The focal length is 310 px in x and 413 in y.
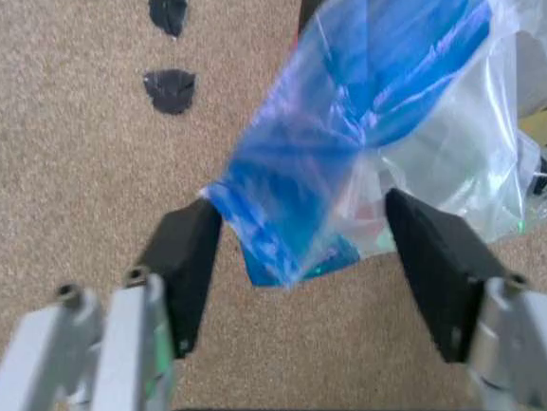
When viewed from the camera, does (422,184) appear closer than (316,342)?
Yes

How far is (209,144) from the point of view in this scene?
388mm

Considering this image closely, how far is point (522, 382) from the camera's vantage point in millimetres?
72

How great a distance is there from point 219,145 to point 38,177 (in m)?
0.200

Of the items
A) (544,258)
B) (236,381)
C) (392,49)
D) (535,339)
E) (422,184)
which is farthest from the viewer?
(544,258)

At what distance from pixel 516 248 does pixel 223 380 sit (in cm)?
41.6

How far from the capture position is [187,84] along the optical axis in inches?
15.70

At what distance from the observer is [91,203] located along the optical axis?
34.8cm

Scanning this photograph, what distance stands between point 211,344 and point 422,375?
0.831 ft

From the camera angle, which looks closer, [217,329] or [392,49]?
[392,49]

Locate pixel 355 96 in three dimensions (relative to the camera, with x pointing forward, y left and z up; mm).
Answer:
(107, -29, 28)

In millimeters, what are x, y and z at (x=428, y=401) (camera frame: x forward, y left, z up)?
(362, -187, -176)

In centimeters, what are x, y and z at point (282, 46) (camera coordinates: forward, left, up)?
(43.3, -1.3, 16.6)

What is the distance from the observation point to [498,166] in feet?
0.392

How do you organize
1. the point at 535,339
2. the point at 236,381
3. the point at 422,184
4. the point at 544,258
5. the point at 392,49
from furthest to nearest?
the point at 544,258, the point at 236,381, the point at 422,184, the point at 392,49, the point at 535,339

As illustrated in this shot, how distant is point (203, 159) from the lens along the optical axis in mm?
382

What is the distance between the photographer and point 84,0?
15.61 inches

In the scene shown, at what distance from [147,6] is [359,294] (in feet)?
1.286

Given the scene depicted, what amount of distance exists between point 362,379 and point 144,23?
16.94 inches

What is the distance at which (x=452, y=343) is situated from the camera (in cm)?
9.2

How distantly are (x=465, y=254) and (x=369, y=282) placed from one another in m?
0.302

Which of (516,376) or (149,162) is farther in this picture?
(149,162)

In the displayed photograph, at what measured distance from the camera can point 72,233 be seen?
1.107ft
